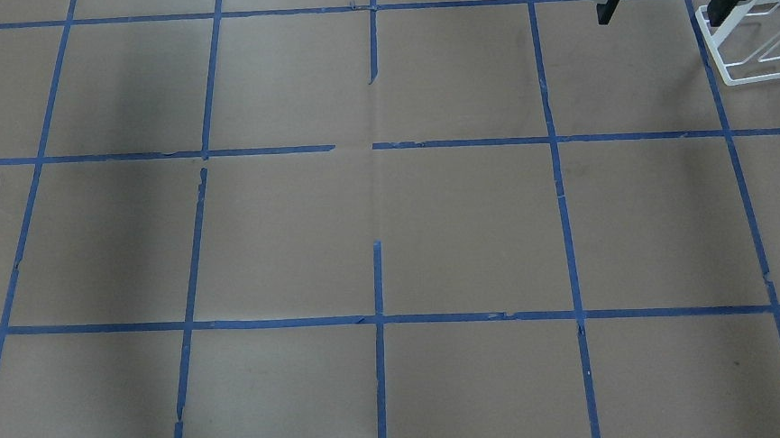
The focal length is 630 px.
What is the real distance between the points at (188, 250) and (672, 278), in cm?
62.0
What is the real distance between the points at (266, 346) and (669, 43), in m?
0.71
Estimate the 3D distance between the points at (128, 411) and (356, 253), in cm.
33.3
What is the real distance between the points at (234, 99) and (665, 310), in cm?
64.1
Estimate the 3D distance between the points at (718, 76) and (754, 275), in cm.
28.6
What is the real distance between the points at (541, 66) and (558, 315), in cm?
36.0
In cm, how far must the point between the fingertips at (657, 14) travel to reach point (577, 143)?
35.1
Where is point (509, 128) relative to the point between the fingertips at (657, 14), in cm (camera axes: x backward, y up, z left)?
-34.6, -8.1, 4.4
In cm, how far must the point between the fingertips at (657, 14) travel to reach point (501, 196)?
35.9
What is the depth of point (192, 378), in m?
0.77
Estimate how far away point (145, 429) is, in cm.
74.7
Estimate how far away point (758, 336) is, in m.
0.75
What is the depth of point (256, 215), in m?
0.85
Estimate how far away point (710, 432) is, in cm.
71.6
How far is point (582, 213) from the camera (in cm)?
82.8
